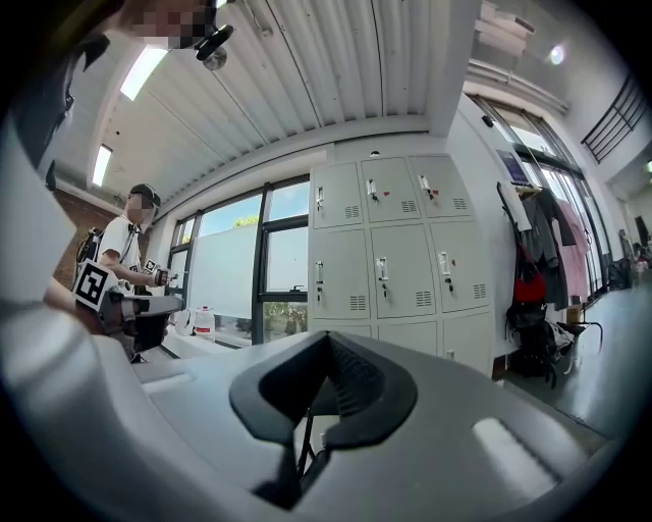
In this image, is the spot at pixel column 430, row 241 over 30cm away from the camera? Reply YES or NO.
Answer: YES
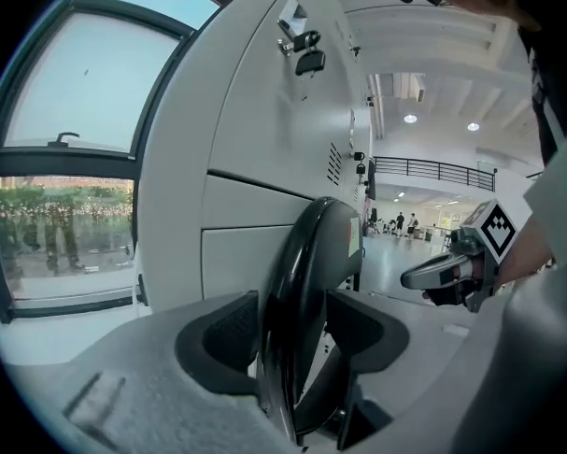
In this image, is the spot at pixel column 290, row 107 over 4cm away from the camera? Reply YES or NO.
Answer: YES
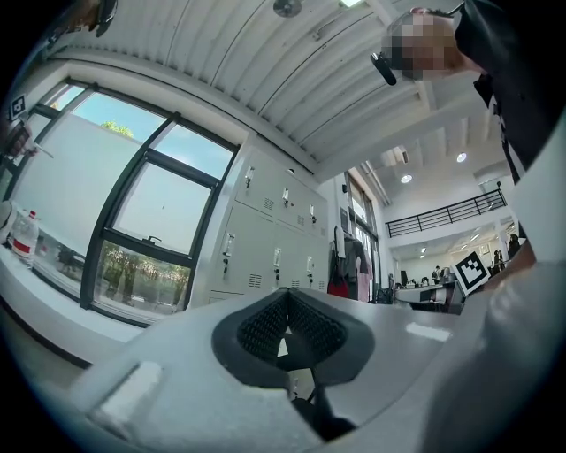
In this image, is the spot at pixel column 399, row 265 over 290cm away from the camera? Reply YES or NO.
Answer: YES
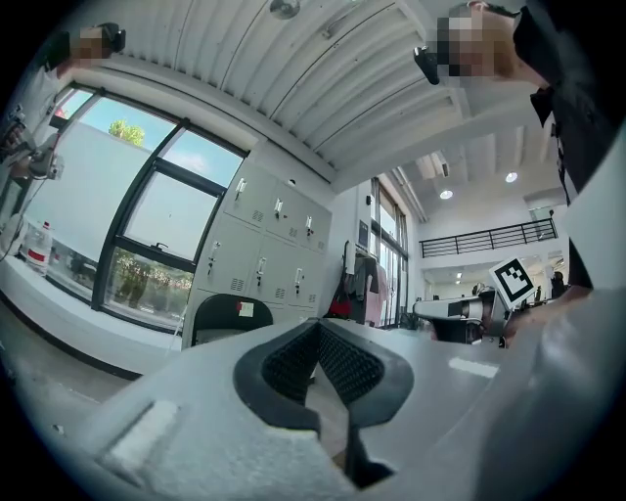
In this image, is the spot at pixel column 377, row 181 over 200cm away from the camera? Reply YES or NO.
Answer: YES
